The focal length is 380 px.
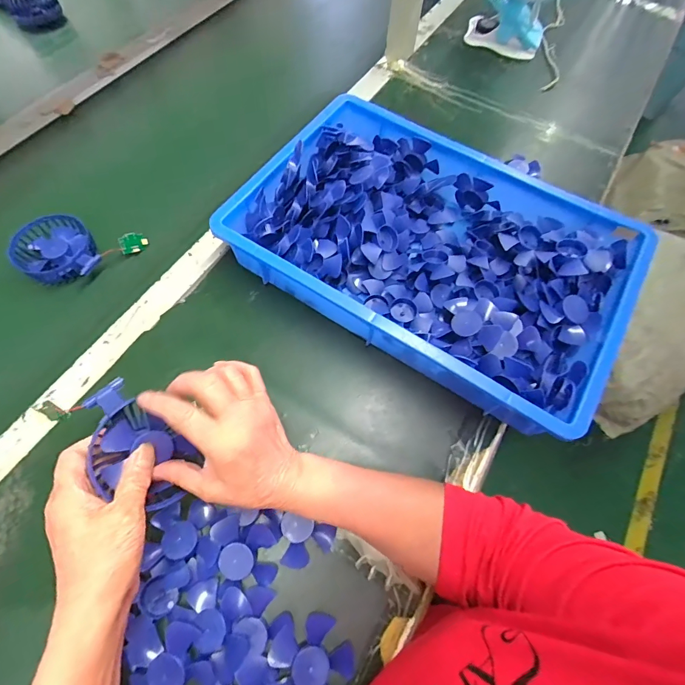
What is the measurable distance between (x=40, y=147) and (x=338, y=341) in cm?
55.1

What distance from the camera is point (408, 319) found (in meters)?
0.446

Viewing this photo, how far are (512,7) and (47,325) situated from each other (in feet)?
2.841

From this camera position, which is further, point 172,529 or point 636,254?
point 636,254

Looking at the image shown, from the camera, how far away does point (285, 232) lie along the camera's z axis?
47.0cm

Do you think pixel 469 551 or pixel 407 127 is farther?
pixel 407 127

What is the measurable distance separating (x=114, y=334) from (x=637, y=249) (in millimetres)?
603

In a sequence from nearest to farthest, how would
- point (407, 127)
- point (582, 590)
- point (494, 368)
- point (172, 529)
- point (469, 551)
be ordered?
1. point (582, 590)
2. point (469, 551)
3. point (172, 529)
4. point (494, 368)
5. point (407, 127)

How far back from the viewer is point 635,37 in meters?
0.711

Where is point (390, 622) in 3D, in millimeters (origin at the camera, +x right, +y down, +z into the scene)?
(43, 254, 345)

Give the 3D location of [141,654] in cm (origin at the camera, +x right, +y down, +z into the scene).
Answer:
(-16.8, 26.1, 31.9)

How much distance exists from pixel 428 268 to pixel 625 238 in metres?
0.225

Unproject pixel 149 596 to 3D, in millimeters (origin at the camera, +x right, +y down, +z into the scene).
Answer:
(-171, 224, 336)

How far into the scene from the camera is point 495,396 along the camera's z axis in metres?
0.359

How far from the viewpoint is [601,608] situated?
22.9 cm

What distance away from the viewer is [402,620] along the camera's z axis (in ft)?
1.132

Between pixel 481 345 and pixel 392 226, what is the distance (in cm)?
18.3

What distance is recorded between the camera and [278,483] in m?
0.307

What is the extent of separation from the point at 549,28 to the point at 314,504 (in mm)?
941

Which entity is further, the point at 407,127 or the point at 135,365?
the point at 407,127

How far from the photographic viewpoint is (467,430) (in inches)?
16.17

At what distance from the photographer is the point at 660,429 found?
1002 mm

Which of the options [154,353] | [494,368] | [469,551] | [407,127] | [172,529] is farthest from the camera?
[407,127]
